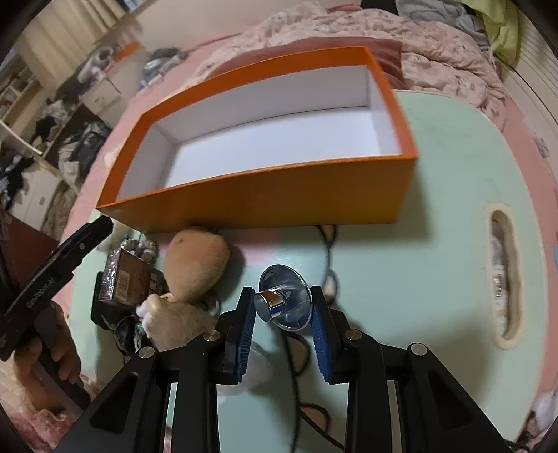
**Question:** Which is further off, the spot at (324, 341) or the box at (264, 198)?
**Answer:** The farther one is the box at (264, 198).

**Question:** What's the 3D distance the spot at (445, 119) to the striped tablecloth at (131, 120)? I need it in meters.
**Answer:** No striped tablecloth in view, so I can't say.

**Question:** How much more distant than the spot at (456, 317) is the spot at (141, 280)? I need it in meters.
**Answer:** 0.064 m.

